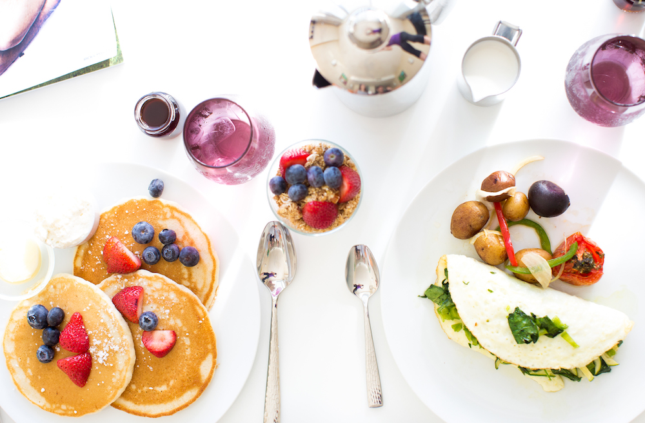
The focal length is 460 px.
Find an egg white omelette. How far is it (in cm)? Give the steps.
Position in the image: (513, 295)
Edges: (430, 287), (616, 363)
Size in the image = √((616 - 430)² + (363 - 287)²) = 201 px
Physical size ≈ 16.8 cm
Depth = focal length × physical size / size in the image = 460 × 16.8 / 201 = 38.4 cm
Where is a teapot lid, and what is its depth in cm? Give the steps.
Position in the image: (369, 47)
Edges: (311, 49), (429, 44)
Size in the image = √((429 - 311)² + (49 - 44)²) = 118 px
Physical size ≈ 7.7 cm
Depth = focal length × physical size / size in the image = 460 × 7.7 / 118 = 30.0 cm
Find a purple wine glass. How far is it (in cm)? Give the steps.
Position in the image: (228, 140)
Edges: (188, 115), (266, 164)
Size in the image = √((266 - 188)² + (164 - 115)²) = 92 px
Physical size ≈ 7.6 cm
Depth = focal length × physical size / size in the image = 460 × 7.6 / 92 = 38.0 cm
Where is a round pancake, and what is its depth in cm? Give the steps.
Position in the image: (180, 360)
Edges: (162, 275), (171, 413)
Size in the image = √((171 - 162)² + (413 - 275)²) = 138 px
Physical size ≈ 12.4 cm
Depth = focal length × physical size / size in the image = 460 × 12.4 / 138 = 41.3 cm
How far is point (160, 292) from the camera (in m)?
0.41
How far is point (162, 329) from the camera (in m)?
0.42
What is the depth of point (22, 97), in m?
0.46
